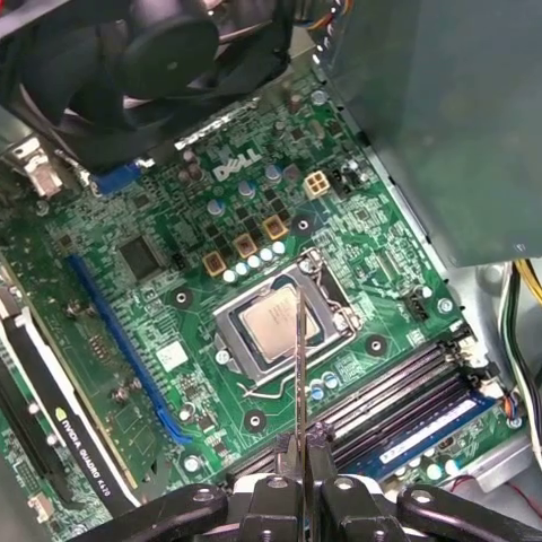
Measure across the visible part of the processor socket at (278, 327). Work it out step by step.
Actual span ~ 6.9 cm
Opposite edges: (230, 359), (340, 288)
Span in the image = sqrt((340 - 230)**2 + (359 - 288)**2) = 131 px
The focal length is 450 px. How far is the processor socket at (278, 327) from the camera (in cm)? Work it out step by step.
Distance = focal length * actual span / span in the image = 450 * 6.9 / 131 = 23.7 cm
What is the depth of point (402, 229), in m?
0.24
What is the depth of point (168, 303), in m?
0.24
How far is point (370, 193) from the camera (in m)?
0.24
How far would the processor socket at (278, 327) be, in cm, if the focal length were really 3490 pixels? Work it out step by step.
Distance = focal length * actual span / span in the image = 3490 * 6.9 / 131 = 183.8 cm
